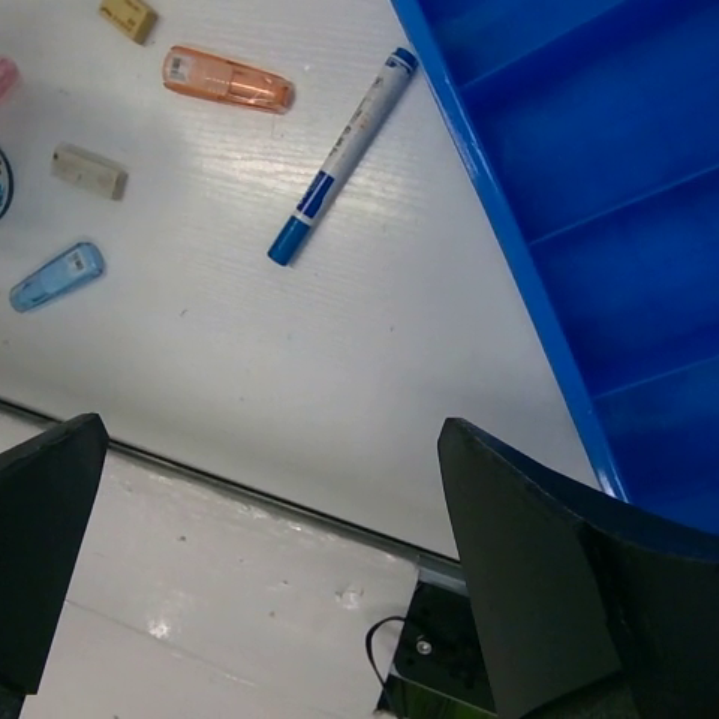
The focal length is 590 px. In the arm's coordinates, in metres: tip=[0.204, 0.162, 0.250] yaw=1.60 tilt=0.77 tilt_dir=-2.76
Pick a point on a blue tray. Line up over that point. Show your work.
Blue tray: pixel (602, 116)
Where the gripper would land: (405, 331)
Gap right in the image ≈ 0.103 m
Gap up in the image ≈ 0.121 m
Image right, in the arm's axes = (cos(yaw), sin(yaw)) = (cos(1.60), sin(1.60)) = (-0.029, 1.000)
Image up, in the arm's axes = (-sin(yaw), cos(yaw)) = (-1.000, -0.029)
Move = gap right · image right + gap up · image up = 0.103 · (-0.029, 1.000) + 0.121 · (-1.000, -0.029) = (-0.124, 0.099) m
New position = tip + move = (0.204, 0.162) + (-0.124, 0.099) = (0.080, 0.261) m
Distance to move = √((-0.124)² + 0.099²) = 0.159 m
Lined up before moving (within 0.02 m)? 0.159 ≥ 0.02, so no
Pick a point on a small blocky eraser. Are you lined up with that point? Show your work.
Small blocky eraser: pixel (93, 173)
Where the gripper would land: (405, 331)
Gap right in the image ≈ -0.213 m
Gap up in the image ≈ 0.103 m
Image right, in the arm's axes = (cos(yaw), sin(yaw)) = (cos(1.60), sin(1.60)) = (-0.029, 1.000)
Image up, in the arm's axes = (-sin(yaw), cos(yaw)) = (-1.000, -0.029)
Move = gap right · image right + gap up · image up = -0.213 · (-0.029, 1.000) + 0.103 · (-1.000, -0.029) = (-0.097, -0.216) m
New position = tip + move = (0.204, 0.162) + (-0.097, -0.216) = (0.107, -0.054) m
Distance to move = √((-0.097)² + (-0.216)²) = 0.237 m
Lined up (within 0.02 m)? 0.237 ≥ 0.02, so no
